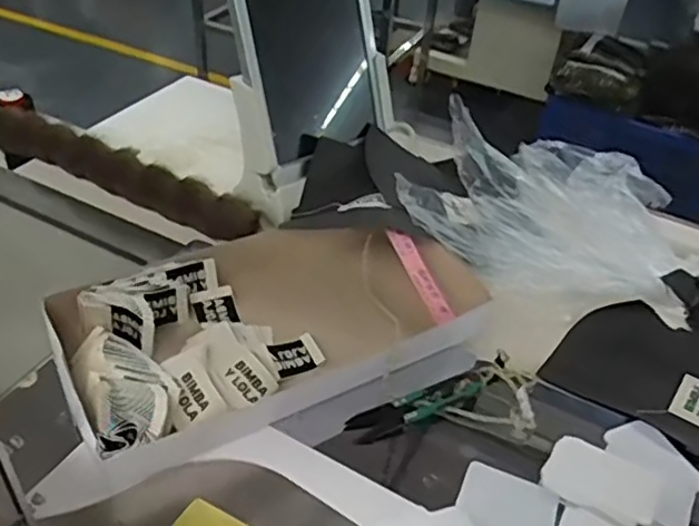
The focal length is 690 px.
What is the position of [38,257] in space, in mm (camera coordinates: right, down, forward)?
(-269, -4, 593)

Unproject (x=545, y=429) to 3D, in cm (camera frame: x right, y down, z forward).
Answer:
(13.9, 11.7, 48.4)

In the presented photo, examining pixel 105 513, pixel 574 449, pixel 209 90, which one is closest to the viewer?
pixel 105 513

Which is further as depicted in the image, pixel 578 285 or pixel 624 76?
pixel 624 76

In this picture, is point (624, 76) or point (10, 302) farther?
point (624, 76)

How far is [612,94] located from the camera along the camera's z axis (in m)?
2.049

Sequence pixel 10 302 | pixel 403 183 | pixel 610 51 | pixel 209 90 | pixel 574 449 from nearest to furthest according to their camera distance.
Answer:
pixel 574 449 < pixel 10 302 < pixel 403 183 < pixel 209 90 < pixel 610 51

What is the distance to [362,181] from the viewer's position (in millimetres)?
633

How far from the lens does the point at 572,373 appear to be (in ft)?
1.764

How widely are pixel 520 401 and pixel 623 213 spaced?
0.634 feet

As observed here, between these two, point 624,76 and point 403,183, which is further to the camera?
point 624,76

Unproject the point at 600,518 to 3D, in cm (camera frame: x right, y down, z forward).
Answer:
(16.0, 16.3, 43.7)

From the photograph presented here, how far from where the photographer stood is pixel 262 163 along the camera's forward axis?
2.086ft

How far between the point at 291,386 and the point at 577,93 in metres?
1.855

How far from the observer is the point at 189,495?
0.424 m

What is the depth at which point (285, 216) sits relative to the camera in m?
0.648

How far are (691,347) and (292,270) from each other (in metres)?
0.350

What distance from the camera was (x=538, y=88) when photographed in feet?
8.475

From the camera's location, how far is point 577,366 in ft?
1.792

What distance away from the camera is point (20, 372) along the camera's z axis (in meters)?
0.495

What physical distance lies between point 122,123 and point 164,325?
0.461 m

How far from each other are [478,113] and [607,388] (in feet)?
7.110

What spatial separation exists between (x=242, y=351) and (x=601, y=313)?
1.013ft
